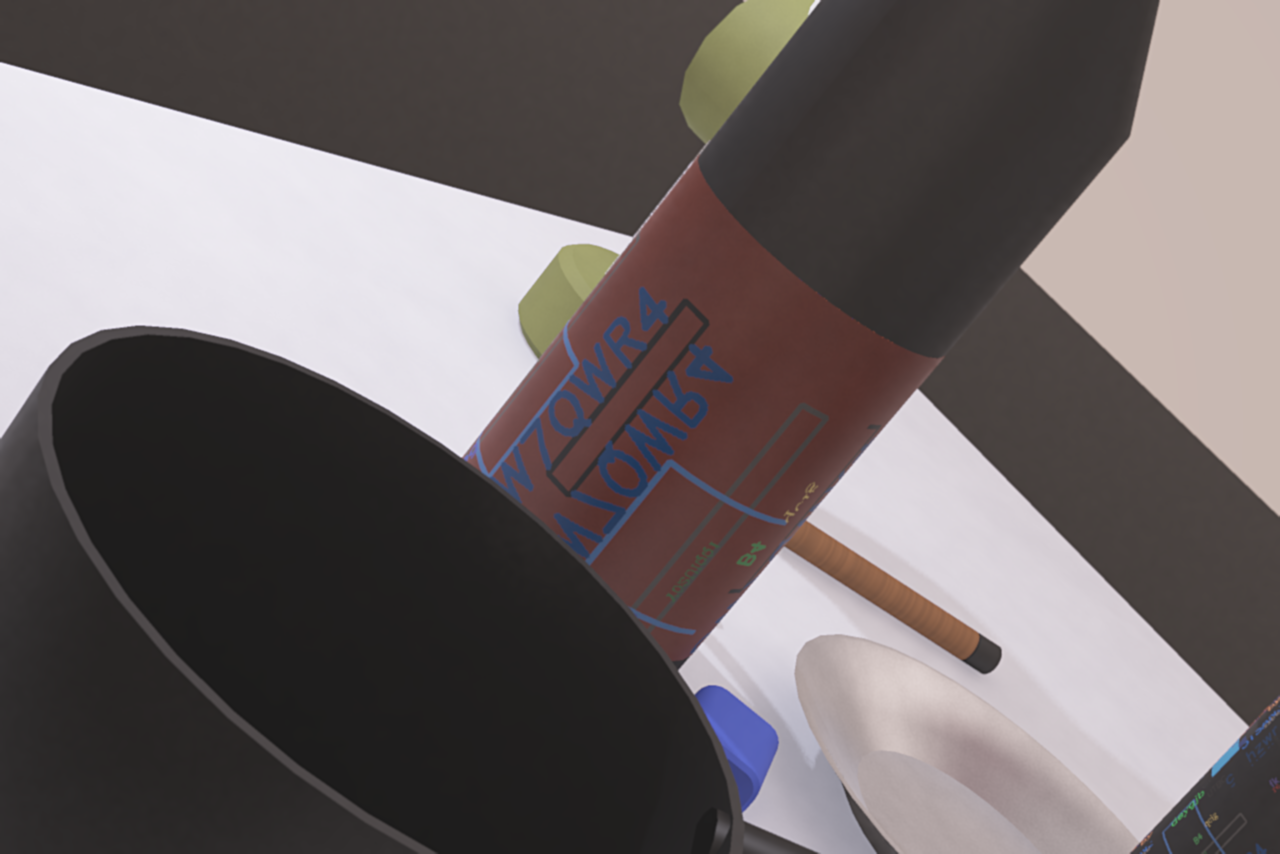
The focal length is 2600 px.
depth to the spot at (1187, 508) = 4734 millimeters
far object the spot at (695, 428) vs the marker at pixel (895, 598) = The marker at pixel (895, 598)
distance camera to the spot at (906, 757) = 902 millimeters
